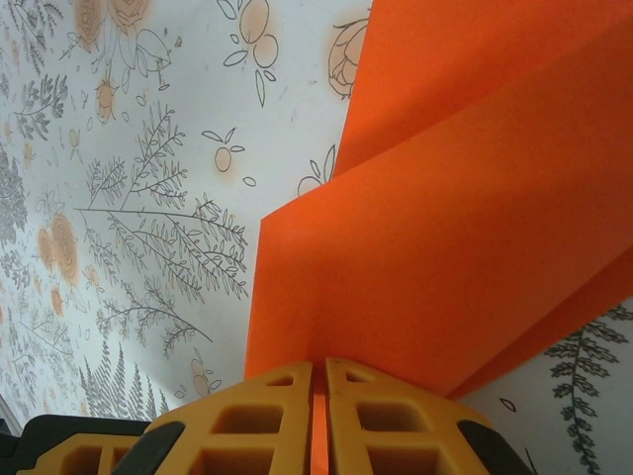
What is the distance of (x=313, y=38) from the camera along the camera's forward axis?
9.6cm

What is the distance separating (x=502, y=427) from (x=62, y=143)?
0.819ft

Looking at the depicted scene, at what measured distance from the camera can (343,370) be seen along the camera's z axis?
0.273ft

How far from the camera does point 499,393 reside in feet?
0.263

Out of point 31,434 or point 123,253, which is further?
point 123,253

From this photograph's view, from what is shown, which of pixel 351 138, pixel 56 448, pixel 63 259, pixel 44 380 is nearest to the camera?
pixel 351 138

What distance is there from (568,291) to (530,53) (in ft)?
0.125

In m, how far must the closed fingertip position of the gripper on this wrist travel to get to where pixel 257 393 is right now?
0.024

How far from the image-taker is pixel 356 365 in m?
0.086

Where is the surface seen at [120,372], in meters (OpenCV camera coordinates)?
(-0.112, 0.077, 0.218)

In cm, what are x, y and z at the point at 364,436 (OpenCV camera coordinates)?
(0.7, 3.1, 6.0)

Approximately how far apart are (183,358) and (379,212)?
0.130 metres

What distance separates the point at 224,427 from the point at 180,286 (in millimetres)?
100

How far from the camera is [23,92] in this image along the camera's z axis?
25.3 centimetres

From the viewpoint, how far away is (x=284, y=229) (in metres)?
0.085

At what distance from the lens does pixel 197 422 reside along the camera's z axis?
64 millimetres

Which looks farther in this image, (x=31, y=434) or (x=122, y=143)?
(x=122, y=143)

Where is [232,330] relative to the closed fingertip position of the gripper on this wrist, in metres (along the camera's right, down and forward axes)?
(-0.031, -0.001, 0.046)

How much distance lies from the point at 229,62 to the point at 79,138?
0.131 m

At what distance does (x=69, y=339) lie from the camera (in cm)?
27.3

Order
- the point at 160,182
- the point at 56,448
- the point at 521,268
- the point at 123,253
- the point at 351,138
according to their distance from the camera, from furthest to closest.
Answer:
the point at 123,253 > the point at 160,182 > the point at 56,448 > the point at 351,138 > the point at 521,268

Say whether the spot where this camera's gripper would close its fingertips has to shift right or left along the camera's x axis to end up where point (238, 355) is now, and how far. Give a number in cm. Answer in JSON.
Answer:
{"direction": "left", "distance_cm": 2.9}

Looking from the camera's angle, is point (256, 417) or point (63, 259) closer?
point (256, 417)

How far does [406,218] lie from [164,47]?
11.9 cm

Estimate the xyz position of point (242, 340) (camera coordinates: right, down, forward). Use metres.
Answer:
(-0.026, 0.036, 0.136)

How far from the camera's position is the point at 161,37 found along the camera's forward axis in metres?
0.140

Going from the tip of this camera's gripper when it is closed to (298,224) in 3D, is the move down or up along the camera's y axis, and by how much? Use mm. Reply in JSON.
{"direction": "up", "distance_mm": 37}
